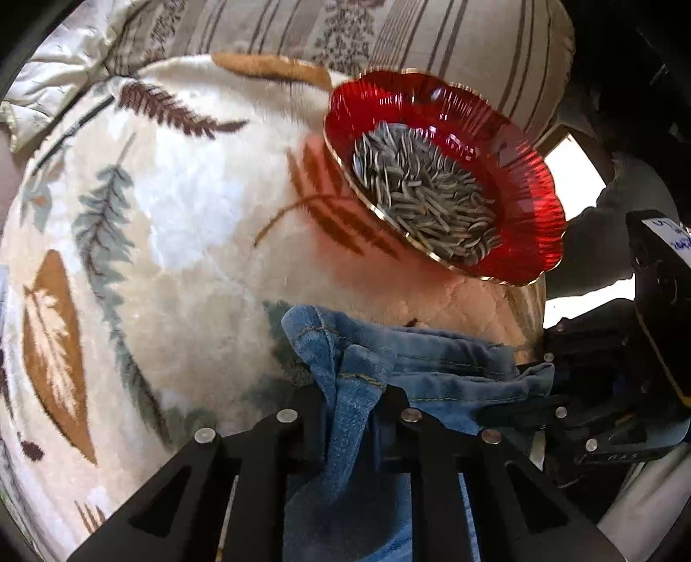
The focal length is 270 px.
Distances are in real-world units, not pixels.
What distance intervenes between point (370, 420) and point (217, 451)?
2.10 inches

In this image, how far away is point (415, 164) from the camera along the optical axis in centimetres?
18.2

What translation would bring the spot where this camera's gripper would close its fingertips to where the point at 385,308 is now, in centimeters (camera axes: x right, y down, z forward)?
(2.5, -2.8, 2.7)

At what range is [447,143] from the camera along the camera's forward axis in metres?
0.199

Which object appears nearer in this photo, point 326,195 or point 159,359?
point 159,359

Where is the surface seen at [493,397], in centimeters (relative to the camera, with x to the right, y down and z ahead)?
(8.2, 5.5, 12.2)

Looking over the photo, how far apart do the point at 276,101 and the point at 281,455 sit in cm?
23.6

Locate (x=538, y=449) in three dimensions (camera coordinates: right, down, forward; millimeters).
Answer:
(108, 85, 100)

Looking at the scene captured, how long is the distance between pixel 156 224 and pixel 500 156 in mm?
291

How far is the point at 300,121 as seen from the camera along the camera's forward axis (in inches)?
6.97

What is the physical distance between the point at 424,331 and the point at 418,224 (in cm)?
7.3

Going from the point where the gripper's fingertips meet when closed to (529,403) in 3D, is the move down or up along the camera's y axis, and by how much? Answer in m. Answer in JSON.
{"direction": "down", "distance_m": 0.024}

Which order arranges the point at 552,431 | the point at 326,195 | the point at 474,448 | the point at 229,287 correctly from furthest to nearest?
the point at 326,195
the point at 229,287
the point at 552,431
the point at 474,448

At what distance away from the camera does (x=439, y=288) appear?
0.543 feet

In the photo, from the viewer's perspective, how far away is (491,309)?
0.560 ft

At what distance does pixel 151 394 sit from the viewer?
99 mm

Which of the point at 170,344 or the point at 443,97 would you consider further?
the point at 443,97

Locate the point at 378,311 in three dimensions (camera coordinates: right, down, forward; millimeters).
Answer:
(20, 8, 156)

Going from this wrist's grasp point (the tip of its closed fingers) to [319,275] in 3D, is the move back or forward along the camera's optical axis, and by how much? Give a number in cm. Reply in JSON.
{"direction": "forward", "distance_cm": 2.5}

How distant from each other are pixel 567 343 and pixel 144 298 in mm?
266

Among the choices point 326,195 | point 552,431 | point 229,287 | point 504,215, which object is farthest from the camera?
point 504,215

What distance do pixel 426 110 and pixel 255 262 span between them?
0.200 metres

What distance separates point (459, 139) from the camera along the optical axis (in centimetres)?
20.0

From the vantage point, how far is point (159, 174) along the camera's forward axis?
0.154 m

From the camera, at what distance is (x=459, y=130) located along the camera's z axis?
0.197m

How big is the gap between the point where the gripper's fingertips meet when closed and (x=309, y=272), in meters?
0.059

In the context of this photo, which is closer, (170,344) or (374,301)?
(170,344)
